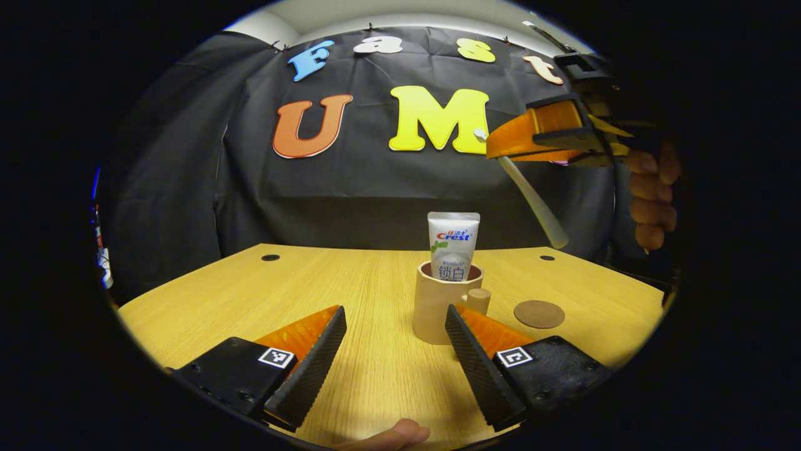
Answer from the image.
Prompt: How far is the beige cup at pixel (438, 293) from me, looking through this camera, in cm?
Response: 18.4 cm

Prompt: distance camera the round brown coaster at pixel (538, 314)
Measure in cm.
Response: 22.6 cm

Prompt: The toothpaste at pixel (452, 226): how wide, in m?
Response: 0.040 m

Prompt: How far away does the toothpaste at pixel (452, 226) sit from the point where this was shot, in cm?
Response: 17.0 cm

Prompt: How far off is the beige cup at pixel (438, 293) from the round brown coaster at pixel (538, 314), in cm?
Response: 19.7 cm

